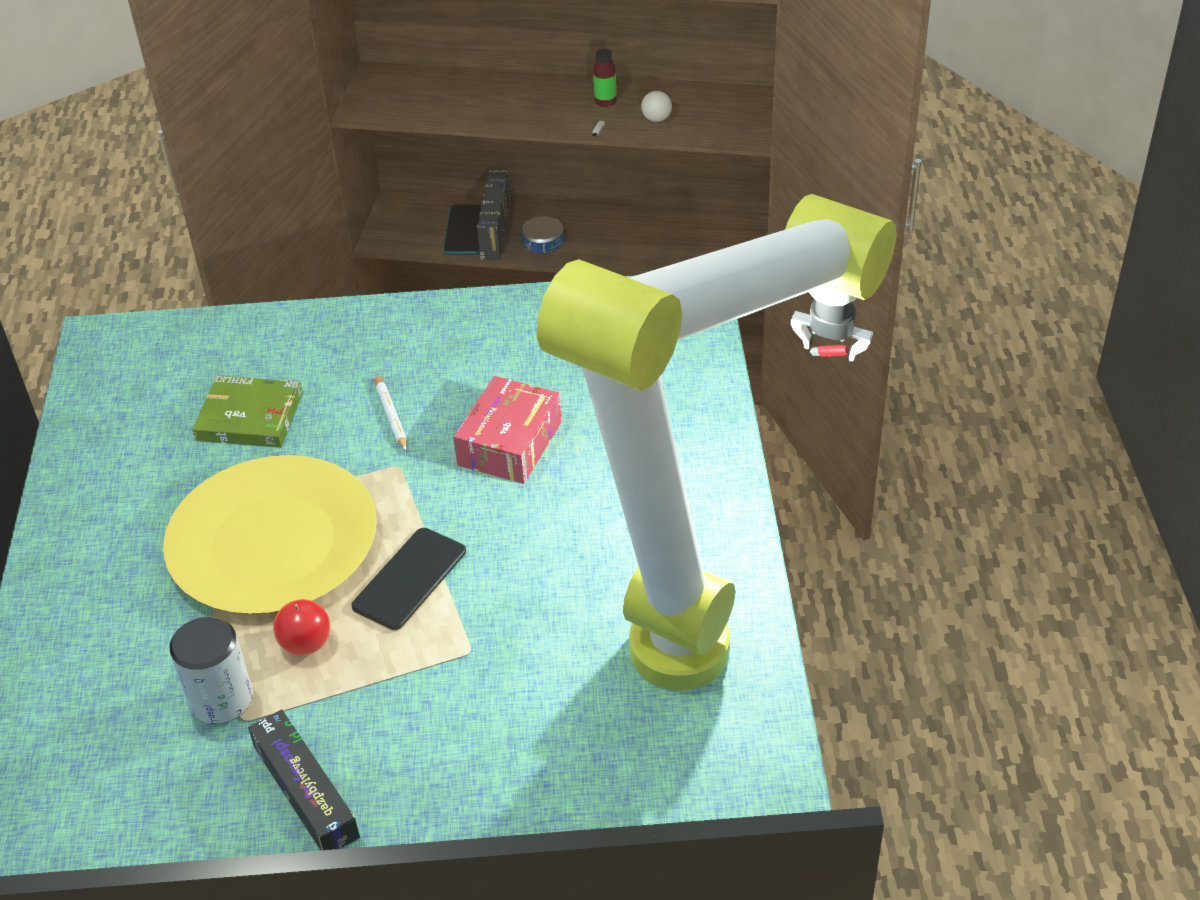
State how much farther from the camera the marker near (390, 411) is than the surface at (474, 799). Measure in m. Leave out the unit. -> 0.42
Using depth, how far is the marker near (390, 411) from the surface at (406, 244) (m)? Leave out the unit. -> 1.25
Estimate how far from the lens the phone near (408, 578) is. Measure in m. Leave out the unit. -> 2.07
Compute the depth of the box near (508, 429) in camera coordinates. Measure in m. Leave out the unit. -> 2.18
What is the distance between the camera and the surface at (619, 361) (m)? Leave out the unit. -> 1.45
